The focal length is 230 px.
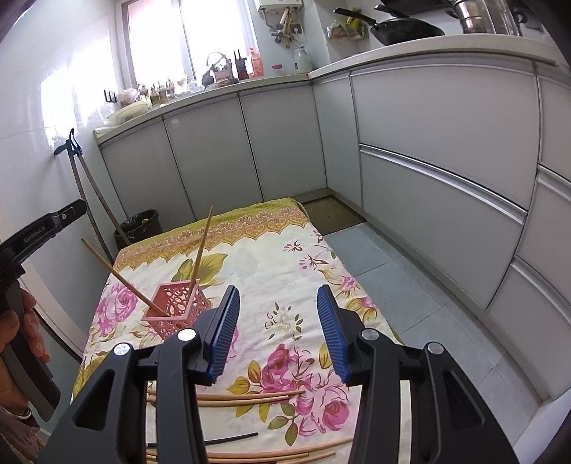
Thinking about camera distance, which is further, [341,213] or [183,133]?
[341,213]

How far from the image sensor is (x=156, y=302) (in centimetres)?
28.3

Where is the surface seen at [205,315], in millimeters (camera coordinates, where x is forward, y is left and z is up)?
(92, 36, -37)

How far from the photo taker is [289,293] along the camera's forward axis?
1.270 ft

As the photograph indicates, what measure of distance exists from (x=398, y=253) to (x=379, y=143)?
0.447 m

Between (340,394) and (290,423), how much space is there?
0.069 metres

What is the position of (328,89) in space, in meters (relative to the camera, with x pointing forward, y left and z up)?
(0.925, -0.210, 0.685)

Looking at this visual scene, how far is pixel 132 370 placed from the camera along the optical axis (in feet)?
0.177

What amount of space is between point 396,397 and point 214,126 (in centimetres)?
120.1

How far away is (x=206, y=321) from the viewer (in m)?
0.088

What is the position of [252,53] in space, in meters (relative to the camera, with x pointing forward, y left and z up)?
(1.324, 0.242, 1.370)

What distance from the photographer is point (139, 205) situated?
1.069 metres

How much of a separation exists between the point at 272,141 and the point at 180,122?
1.630ft

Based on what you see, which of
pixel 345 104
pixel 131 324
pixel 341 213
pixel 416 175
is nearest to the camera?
pixel 131 324

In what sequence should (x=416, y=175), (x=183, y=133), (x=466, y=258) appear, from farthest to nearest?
1. (x=183, y=133)
2. (x=416, y=175)
3. (x=466, y=258)

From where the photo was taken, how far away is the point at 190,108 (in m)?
0.938

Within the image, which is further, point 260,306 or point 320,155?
point 320,155

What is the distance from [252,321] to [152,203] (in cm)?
105.3

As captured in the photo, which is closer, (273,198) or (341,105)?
(341,105)

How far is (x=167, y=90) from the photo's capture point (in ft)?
4.225

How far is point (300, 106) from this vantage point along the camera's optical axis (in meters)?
1.095

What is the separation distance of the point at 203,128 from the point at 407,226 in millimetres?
1030

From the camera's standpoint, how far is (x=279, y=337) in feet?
1.021
